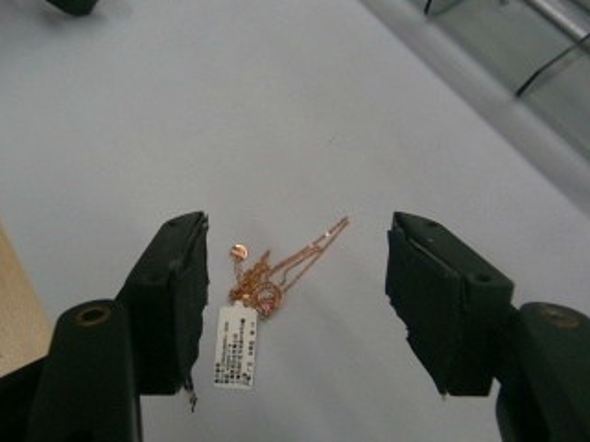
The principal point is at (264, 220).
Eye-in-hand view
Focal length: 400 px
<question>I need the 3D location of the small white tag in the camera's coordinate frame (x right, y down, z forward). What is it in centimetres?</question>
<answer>(-1.2, 4.9, 15.8)</answer>
